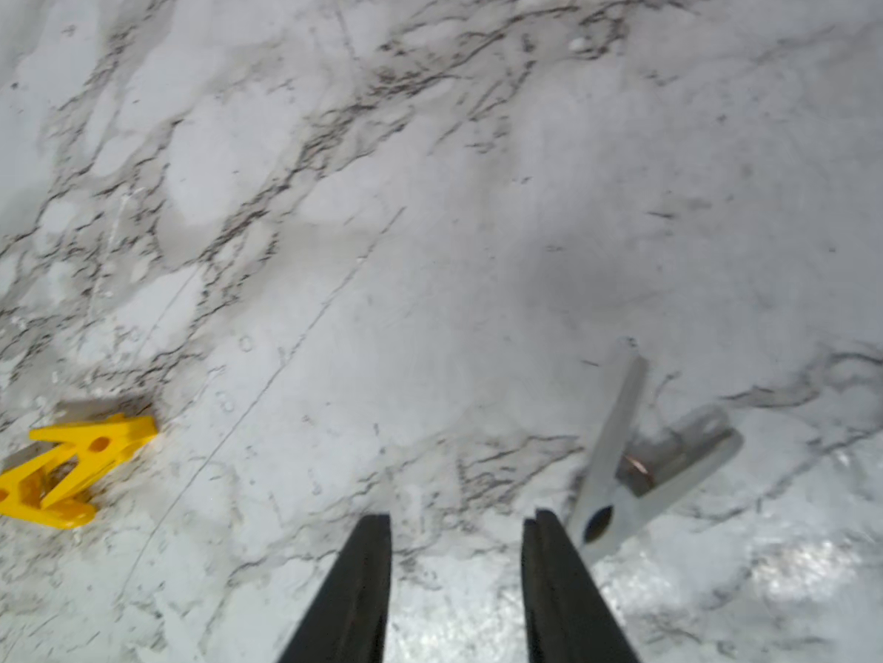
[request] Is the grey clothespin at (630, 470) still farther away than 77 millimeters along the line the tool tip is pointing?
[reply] No.
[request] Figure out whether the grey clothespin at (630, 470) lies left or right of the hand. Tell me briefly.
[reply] It's right for the grey clothespin at (630, 470).
